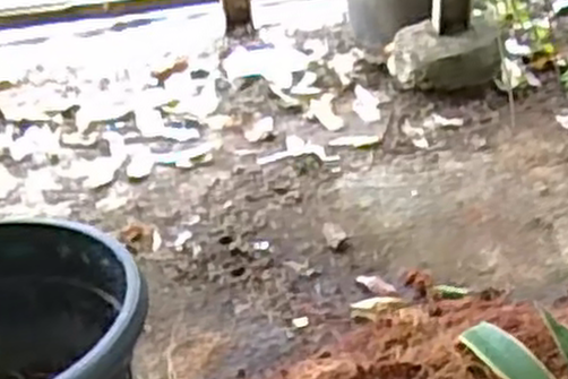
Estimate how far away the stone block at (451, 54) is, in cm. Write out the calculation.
Edge pixels: (386, 59), (501, 54)
Physical span ≈ 23.5 cm
Span in the image = √((501 - 386)² + (59 - 54)²) = 115 px
Focal length ≈ 880 px
Distance = focal length · physical span / span in the image = 880 · 23.5 / 115 = 179.8 cm
